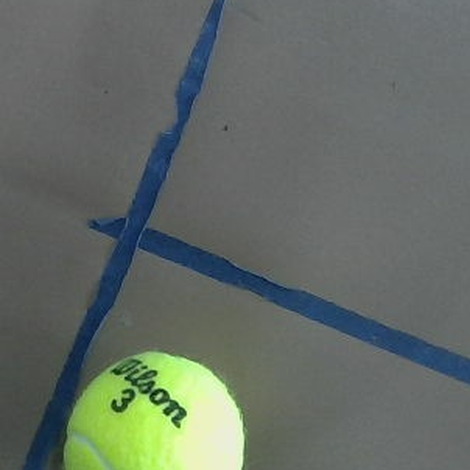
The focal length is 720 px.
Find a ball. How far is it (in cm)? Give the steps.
Pixel: (156, 427)
Opposite edges: (67, 440), (243, 440)
Apparent span = 243 - 67 = 176 px
Physical span ~ 6.5 cm
Distance = focal length * physical span / apparent span = 720 * 6.5 / 176 = 26.6 cm
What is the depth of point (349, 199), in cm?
30.9
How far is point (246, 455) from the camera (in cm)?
31.0
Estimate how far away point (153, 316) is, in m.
0.314
